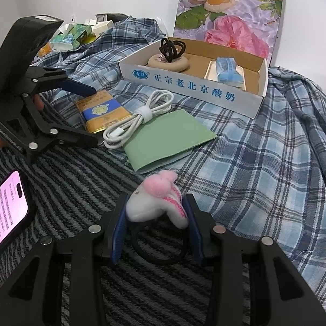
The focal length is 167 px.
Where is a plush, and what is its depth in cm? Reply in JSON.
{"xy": [157, 202], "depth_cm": 9.8}
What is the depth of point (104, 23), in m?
0.441
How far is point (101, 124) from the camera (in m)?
0.186
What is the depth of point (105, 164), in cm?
15.7
